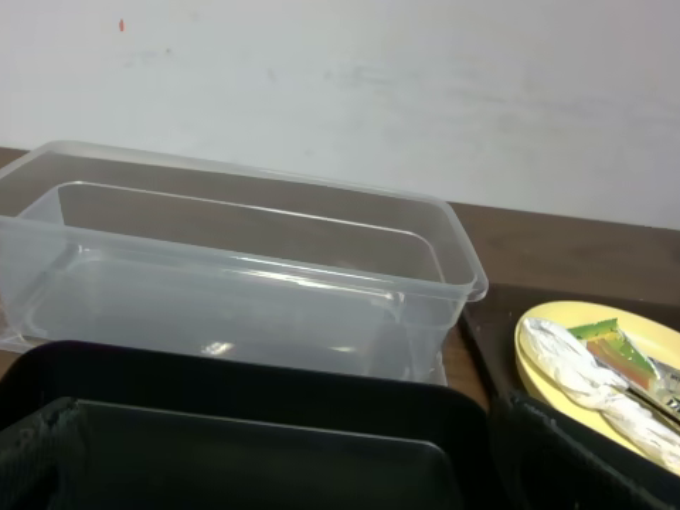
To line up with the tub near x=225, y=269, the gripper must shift left.
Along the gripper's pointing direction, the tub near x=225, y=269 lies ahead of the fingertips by 15.9 cm.
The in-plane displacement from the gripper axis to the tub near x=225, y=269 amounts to 3.3 cm to the left and 4.9 cm down.
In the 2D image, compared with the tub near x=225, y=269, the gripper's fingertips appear lower.
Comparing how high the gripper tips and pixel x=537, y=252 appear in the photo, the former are lower.
